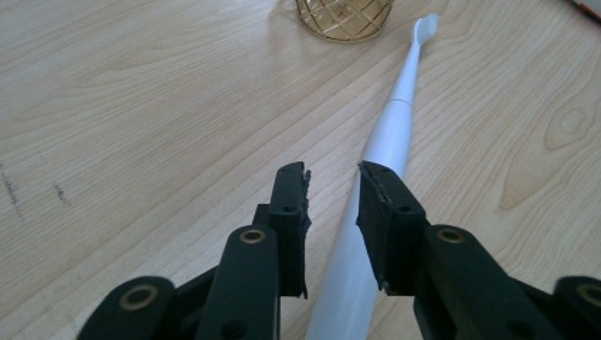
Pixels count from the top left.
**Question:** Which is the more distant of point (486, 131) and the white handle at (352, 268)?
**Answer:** point (486, 131)

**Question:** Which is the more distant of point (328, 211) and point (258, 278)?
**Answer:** point (328, 211)

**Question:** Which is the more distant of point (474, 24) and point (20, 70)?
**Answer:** point (474, 24)

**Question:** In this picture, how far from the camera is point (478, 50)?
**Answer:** ~224 mm

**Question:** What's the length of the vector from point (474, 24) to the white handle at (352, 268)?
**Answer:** ~211 mm

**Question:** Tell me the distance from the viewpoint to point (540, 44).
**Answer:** ~229 mm

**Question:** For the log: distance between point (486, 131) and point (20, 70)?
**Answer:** ~309 mm

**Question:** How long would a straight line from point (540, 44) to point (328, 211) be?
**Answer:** ~210 mm

